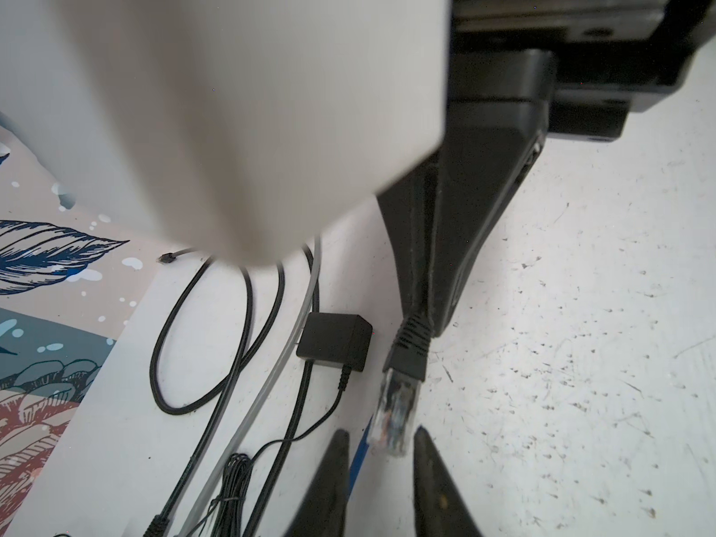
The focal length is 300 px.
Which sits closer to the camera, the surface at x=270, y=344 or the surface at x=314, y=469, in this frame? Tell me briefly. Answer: Closer: the surface at x=314, y=469
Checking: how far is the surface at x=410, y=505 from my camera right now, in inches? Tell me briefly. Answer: The depth is 7 inches.
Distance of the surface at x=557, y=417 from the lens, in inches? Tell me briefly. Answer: The surface at x=557, y=417 sits about 6 inches away.
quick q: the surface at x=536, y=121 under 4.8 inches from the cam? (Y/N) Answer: Y
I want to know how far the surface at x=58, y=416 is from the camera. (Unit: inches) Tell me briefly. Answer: 18 inches from the camera.
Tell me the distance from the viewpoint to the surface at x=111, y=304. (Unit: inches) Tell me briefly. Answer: Depth: 20 inches.
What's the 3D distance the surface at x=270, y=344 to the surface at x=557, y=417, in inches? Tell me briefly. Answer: They're about 9 inches apart.
